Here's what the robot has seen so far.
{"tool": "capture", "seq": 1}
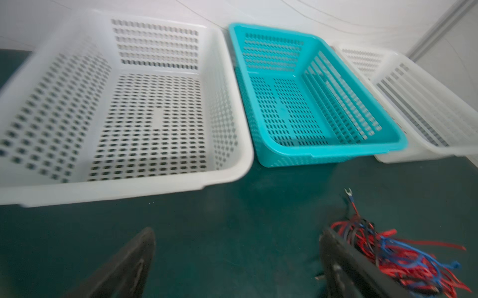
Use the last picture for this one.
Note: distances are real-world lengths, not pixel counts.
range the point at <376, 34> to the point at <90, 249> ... 80.7 cm
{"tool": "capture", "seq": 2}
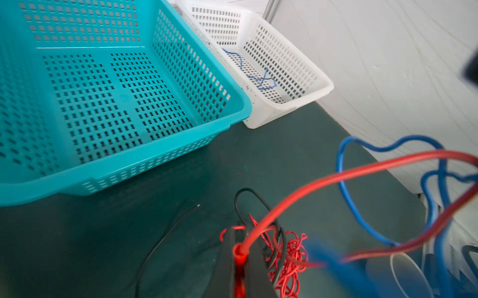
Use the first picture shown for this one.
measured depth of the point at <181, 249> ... 22.2 cm
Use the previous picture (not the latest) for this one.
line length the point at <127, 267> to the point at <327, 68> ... 49.6 cm
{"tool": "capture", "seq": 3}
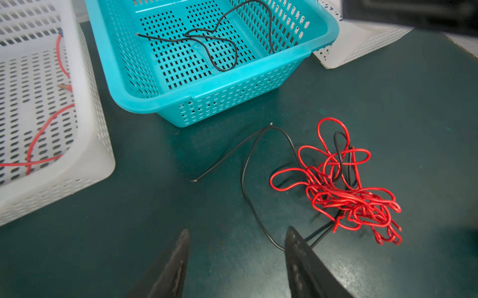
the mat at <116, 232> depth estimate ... 19.7 cm
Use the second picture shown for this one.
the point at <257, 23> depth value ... 50.2 cm
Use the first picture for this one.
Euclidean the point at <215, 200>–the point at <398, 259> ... 24.5 cm
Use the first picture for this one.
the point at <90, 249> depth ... 20.4 cm
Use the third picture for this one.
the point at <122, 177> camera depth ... 22.1 cm
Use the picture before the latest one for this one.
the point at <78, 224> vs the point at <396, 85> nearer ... the point at <78, 224>
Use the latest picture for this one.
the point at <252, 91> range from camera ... 24.4 cm
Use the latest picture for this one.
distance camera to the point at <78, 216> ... 20.1 cm
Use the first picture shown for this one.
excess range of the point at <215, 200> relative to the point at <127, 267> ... 19.6 cm
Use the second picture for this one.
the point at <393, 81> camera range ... 45.1 cm
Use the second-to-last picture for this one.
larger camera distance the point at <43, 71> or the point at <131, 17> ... the point at <131, 17>
